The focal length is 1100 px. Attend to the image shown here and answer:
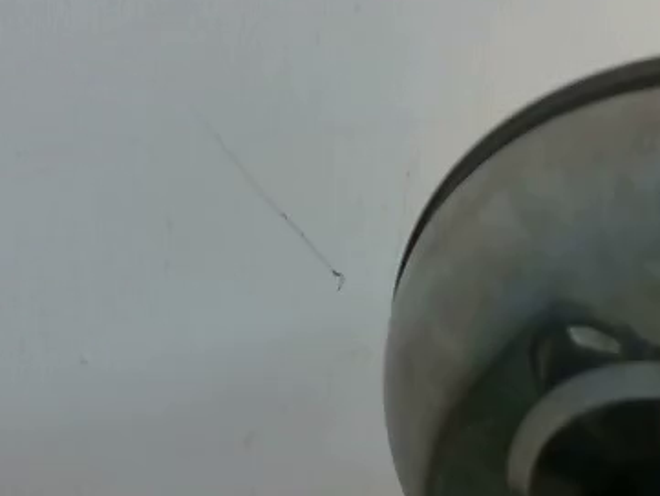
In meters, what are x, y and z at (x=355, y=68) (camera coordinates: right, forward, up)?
(0.011, 0.472, 0.077)

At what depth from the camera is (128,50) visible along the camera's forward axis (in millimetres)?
400

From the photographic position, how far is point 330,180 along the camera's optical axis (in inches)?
19.13

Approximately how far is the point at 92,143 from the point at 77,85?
0.074ft

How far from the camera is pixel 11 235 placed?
0.393 meters

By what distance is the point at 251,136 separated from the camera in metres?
0.450

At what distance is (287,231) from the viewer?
480 millimetres

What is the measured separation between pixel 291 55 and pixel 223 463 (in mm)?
186

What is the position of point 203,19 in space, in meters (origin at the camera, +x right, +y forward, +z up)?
(-0.047, 0.416, 0.086)

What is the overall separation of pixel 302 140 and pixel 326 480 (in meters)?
0.178

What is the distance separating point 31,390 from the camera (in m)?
0.421

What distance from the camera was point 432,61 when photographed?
49.9cm

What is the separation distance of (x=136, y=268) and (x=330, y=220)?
9.9 cm

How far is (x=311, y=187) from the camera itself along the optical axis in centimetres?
48.0

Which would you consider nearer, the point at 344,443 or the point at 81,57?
the point at 81,57

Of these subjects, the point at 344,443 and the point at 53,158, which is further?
the point at 344,443

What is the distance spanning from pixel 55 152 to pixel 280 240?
118 mm

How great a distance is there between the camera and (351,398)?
21.18 inches

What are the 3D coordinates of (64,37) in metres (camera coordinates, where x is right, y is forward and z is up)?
(-0.091, 0.383, 0.072)

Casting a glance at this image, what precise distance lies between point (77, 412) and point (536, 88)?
0.887 ft
